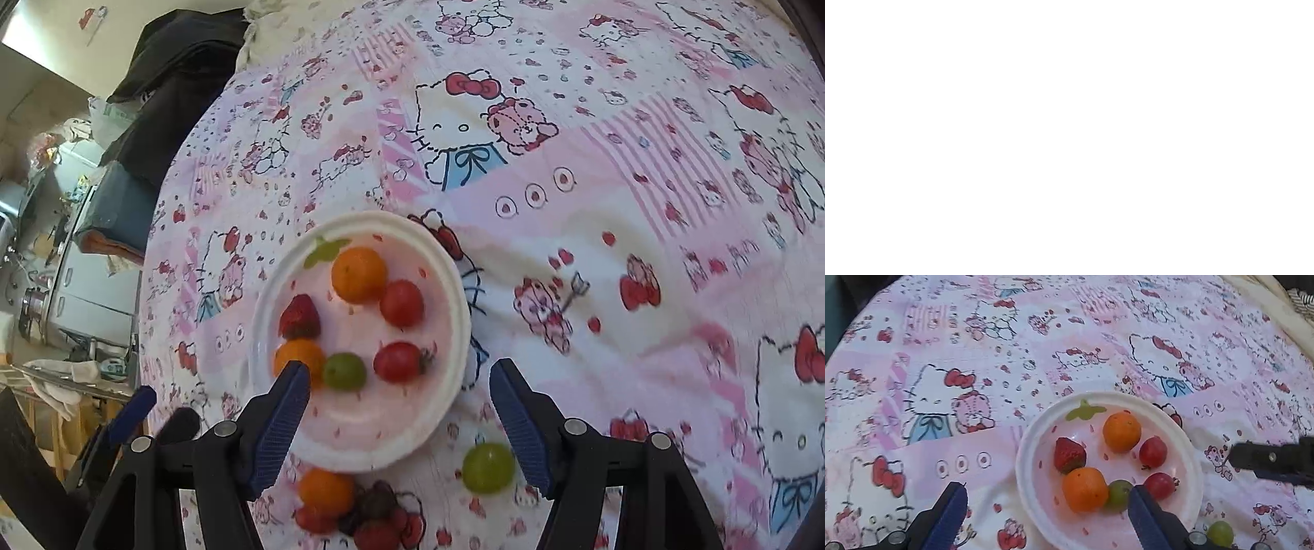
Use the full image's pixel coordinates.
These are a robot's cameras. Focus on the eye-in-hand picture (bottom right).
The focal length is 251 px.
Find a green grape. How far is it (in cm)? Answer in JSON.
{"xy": [1118, 495], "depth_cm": 21.8}
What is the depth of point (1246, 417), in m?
0.28
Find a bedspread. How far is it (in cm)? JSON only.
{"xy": [1004, 332], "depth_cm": 38.1}
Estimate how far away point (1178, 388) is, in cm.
31.4
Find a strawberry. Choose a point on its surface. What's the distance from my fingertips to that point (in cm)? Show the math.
Where the fingertips would meet: pixel (1046, 486), depth ≈ 13.1 cm
Strawberry: pixel (1068, 454), depth ≈ 24.0 cm
Ahead = object depth − fingertip depth = 24.0 − 13.1 = 10.9 cm
Right of the fingertips ≈ 2.2 cm
Down from the fingertips ≈ -0.2 cm
Total distance = √(ahead² + right² + down²) = √(10.9² + 2.2² + (-0.2)²) = 11.1 cm
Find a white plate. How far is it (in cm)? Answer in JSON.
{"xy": [1041, 522], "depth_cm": 20.1}
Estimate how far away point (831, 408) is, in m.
0.23
